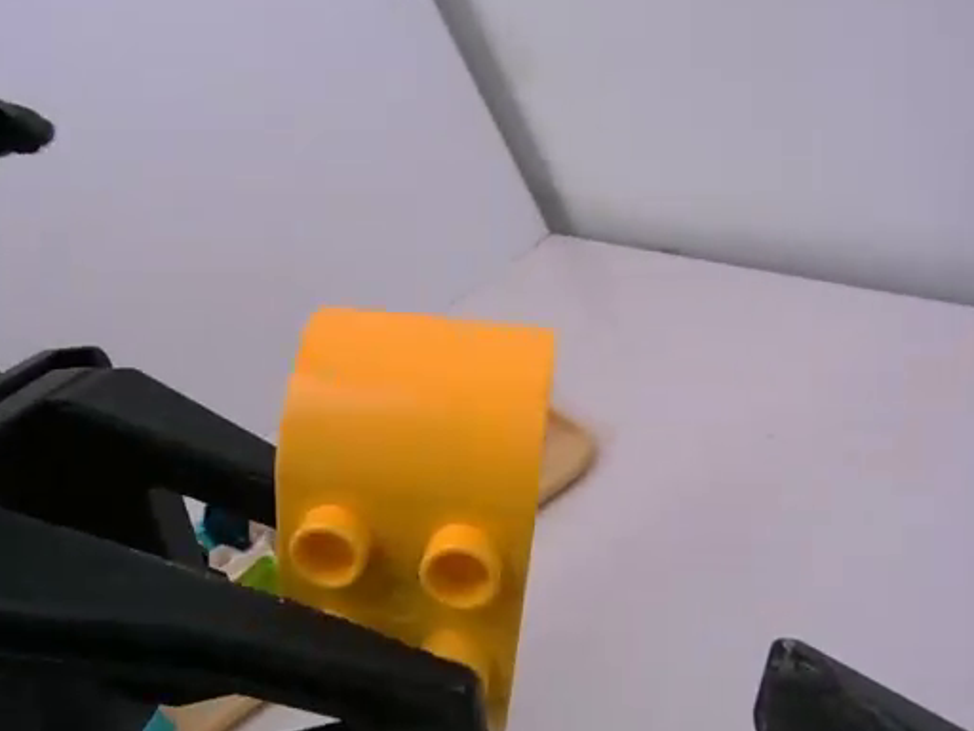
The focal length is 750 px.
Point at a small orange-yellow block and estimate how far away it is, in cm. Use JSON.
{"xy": [409, 452], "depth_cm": 8.7}
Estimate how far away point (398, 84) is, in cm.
73.6
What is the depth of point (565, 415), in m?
0.518
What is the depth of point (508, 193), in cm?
80.6
